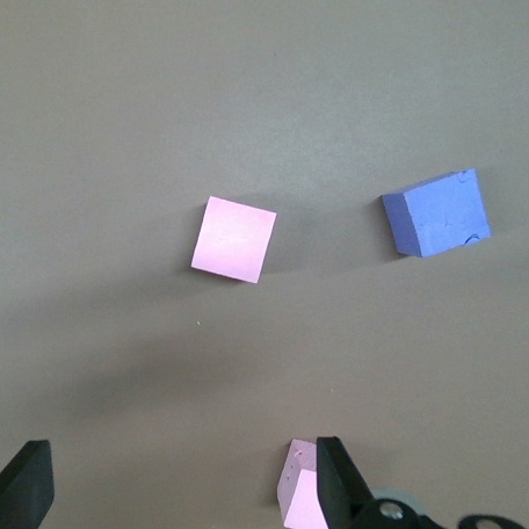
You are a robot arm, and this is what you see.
Which side should I shove the purple block at (x=435, y=215) from, left or right, so it slides out of the frame across the more distant side edge? Answer: Right.
If a flashlight at the purple block at (x=435, y=215) were aimed straight at the pink block at (x=237, y=231), which way across the photo would its beam point, left or right? Answer: Left.
